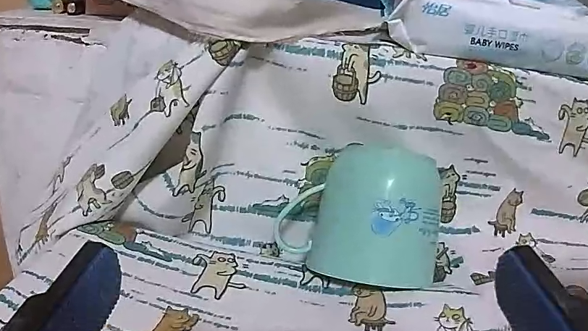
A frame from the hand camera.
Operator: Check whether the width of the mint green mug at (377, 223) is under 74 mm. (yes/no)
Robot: No.
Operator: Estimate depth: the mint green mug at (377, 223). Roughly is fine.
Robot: About 27 cm from the camera.
